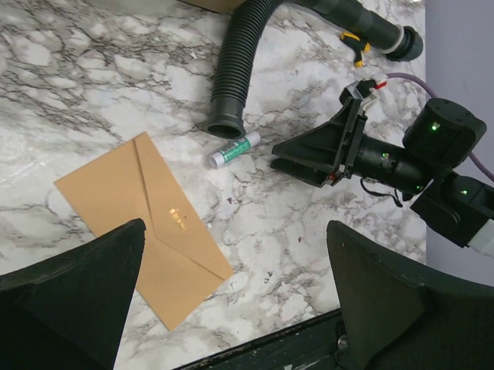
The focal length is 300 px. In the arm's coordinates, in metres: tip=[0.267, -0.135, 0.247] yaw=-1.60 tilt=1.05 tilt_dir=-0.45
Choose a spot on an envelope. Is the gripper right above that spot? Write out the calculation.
Envelope: pixel (129, 184)
Going straight down, the gripper lands at: (121, 212)
Offset right in the image ≈ 0.007 m
Offset up in the image ≈ 0.031 m
Image right, in the arm's axes = (cos(yaw), sin(yaw)) = (cos(-1.60), sin(-1.60)) = (-0.029, -1.000)
Image up, in the arm's axes = (-sin(yaw), cos(yaw)) = (1.000, -0.029)
Move = offset right × image right + offset up × image up = 0.007 × (-0.029, -1.000) + 0.031 × (1.000, -0.029) = (0.031, -0.008) m
New position = tip + move = (0.267, -0.135) + (0.031, -0.008) = (0.298, -0.143) m
Distance to move = √(0.031² + (-0.008)²) = 0.032 m
Lined up (within 0.02 m)? 0.032 ≥ 0.02, so no
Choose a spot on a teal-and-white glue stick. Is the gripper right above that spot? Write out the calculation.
Teal-and-white glue stick: pixel (235, 148)
Going straight down, the gripper lands at: (121, 212)
Offset right in the image ≈ 0.137 m
Offset up in the image ≈ 0.083 m
Image right, in the arm's axes = (cos(yaw), sin(yaw)) = (cos(-1.60), sin(-1.60)) = (-0.029, -1.000)
Image up, in the arm's axes = (-sin(yaw), cos(yaw)) = (1.000, -0.029)
Move = offset right × image right + offset up × image up = 0.137 × (-0.029, -1.000) + 0.083 × (1.000, -0.029) = (0.079, -0.139) m
New position = tip + move = (0.267, -0.135) + (0.079, -0.139) = (0.346, -0.274) m
Distance to move = √(0.079² + (-0.139)²) = 0.160 m
Lined up (within 0.02 m)? 0.160 ≥ 0.02, so no
